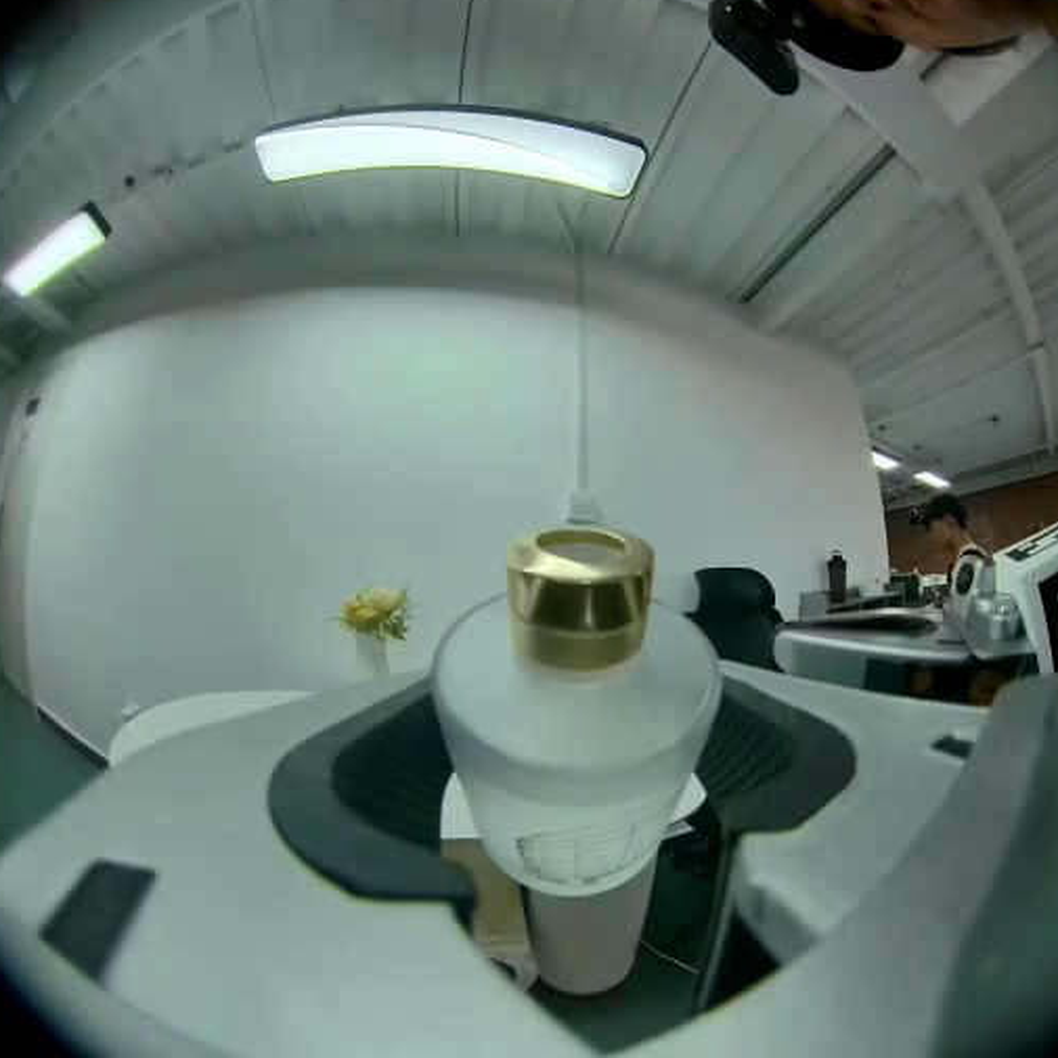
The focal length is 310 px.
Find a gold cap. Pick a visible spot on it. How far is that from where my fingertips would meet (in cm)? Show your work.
Where the fingertips would meet: pixel (596, 662), depth ≈ 11.0 cm
Gold cap: pixel (581, 596), depth ≈ 5.6 cm
Forward = object depth - fingertip depth = 5.6 - 11.0 = -5.4 cm
Right of the fingertips ≈ -0.7 cm
Down from the fingertips ≈ -3.9 cm
Total distance = sqrt(forward^2 + right^2 + down^2) = sqrt((-5.4)^2 + (-0.7)^2 + (-3.9)^2) = 6.7 cm
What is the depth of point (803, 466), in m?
1.247
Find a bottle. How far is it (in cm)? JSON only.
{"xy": [577, 772], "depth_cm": 5.3}
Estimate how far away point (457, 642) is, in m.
0.074
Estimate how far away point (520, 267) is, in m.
1.029
